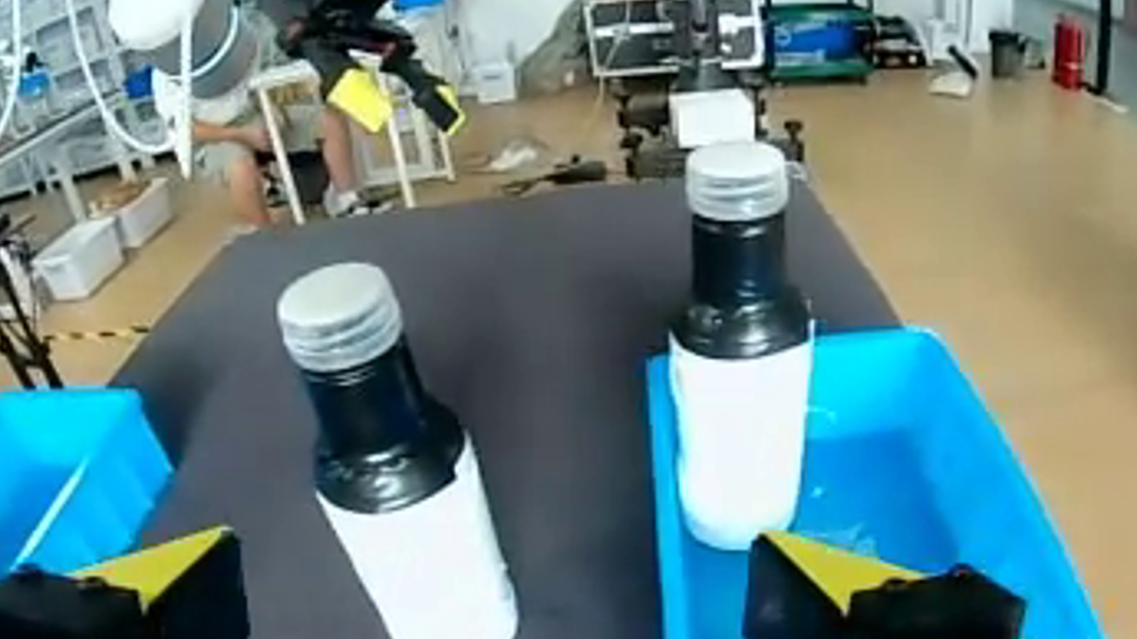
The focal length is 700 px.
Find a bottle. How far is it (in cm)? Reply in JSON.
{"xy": [400, 482], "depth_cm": 23.8}
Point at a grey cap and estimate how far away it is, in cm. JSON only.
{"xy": [341, 317], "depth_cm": 21.3}
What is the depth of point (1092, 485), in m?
1.06
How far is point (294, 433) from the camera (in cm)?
47.7
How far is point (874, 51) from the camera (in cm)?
357.4
